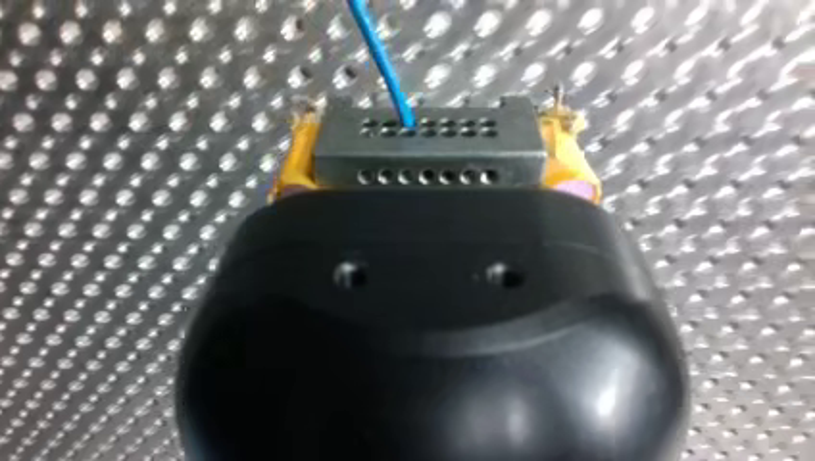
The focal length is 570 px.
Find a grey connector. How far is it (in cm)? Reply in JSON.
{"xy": [473, 146], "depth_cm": 11.7}
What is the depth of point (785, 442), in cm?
34.1
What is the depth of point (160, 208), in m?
0.298
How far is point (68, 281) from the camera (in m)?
0.334
